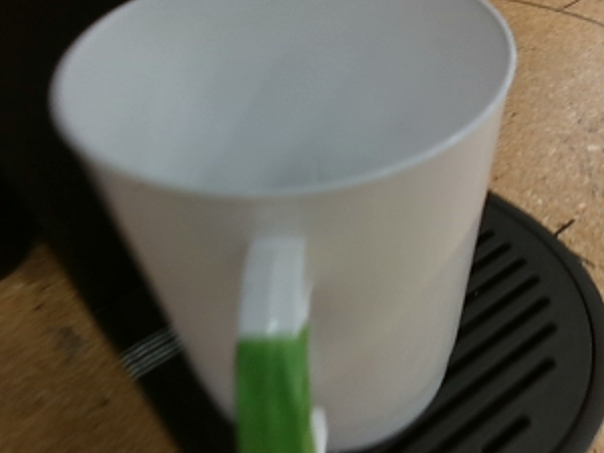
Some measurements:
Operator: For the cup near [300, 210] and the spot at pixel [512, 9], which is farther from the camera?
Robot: the spot at pixel [512, 9]
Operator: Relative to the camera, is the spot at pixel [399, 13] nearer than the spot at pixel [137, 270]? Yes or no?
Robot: yes
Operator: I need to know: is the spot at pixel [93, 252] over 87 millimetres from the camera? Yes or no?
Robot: yes
